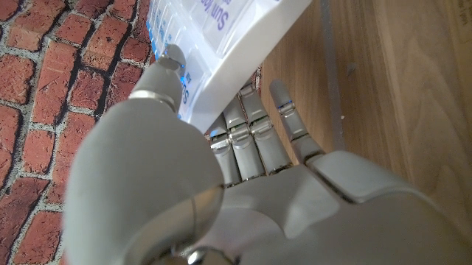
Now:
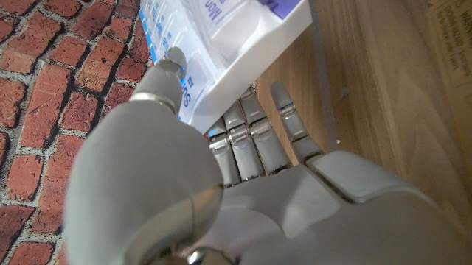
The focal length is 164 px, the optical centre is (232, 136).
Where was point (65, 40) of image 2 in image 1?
[69, 18]
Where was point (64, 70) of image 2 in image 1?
[70, 48]
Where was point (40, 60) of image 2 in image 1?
[46, 38]
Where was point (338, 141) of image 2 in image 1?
[342, 117]
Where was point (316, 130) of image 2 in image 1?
[320, 108]
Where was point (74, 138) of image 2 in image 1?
[83, 115]
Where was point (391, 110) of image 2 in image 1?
[398, 81]
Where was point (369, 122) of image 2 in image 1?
[374, 95]
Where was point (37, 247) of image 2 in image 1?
[54, 216]
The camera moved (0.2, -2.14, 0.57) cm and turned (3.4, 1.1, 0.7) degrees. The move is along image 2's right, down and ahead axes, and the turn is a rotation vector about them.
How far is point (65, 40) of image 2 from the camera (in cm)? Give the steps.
In image 1: (69, 18)
Lens distortion: small, but non-square pixels can throw off triangulation
Depth by eye ~ 41.6 cm
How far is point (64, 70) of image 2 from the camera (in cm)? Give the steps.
In image 1: (70, 48)
Lens distortion: small, but non-square pixels can throw off triangulation
Depth by eye ~ 38.6 cm
